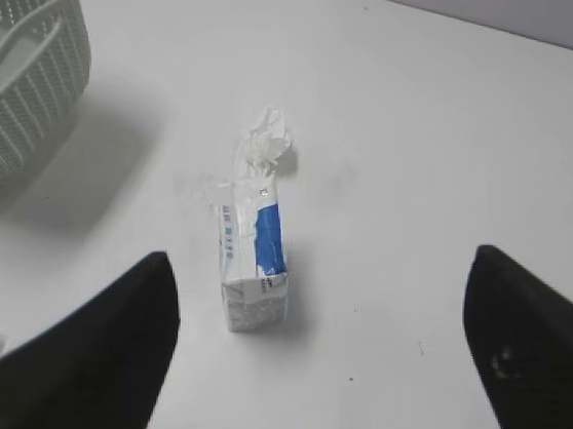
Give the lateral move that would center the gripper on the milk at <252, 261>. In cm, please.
left 3.7
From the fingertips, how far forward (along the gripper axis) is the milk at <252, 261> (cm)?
12.7
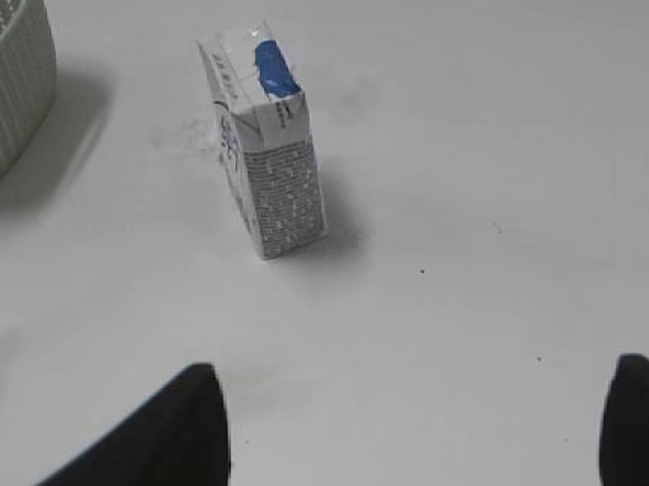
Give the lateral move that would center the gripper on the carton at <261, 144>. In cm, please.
left 6.8
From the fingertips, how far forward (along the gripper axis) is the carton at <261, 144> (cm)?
23.4
